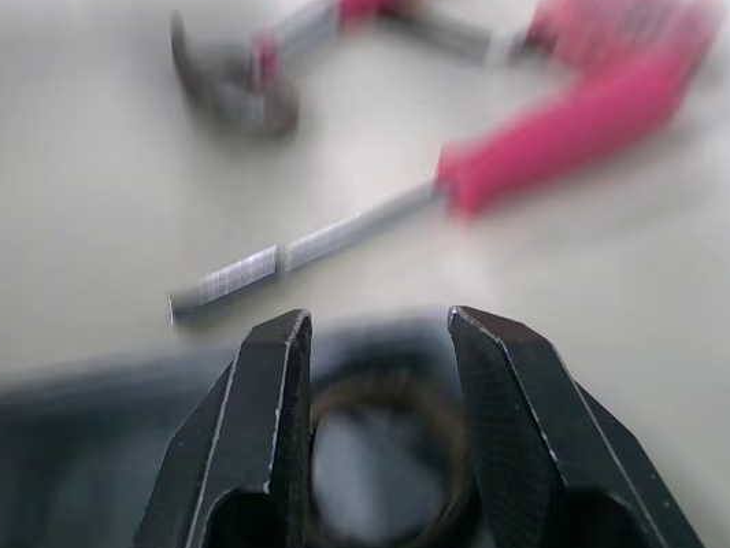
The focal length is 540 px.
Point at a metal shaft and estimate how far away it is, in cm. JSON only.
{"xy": [266, 266], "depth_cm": 15.3}
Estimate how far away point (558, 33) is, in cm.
18.9
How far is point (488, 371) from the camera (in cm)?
7.8
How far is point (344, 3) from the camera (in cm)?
22.2
